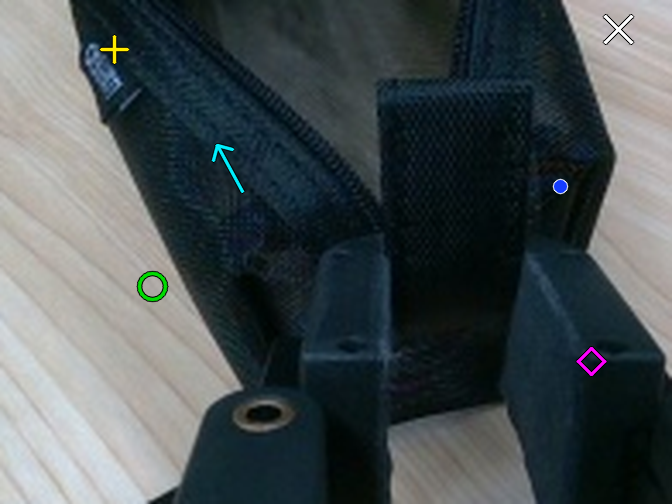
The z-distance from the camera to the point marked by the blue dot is 11.2 cm.
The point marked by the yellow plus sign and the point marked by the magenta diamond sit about 9.6 cm from each other.
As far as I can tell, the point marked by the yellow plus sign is 12.9 cm from the camera.
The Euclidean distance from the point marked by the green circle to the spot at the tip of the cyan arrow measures 8.0 cm.
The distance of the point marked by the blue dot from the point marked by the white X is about 15.0 cm.
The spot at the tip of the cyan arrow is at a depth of 11.0 cm.
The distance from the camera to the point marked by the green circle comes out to 18.2 cm.
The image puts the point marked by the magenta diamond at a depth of 7.2 cm.
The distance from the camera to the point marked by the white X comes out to 23.7 cm.
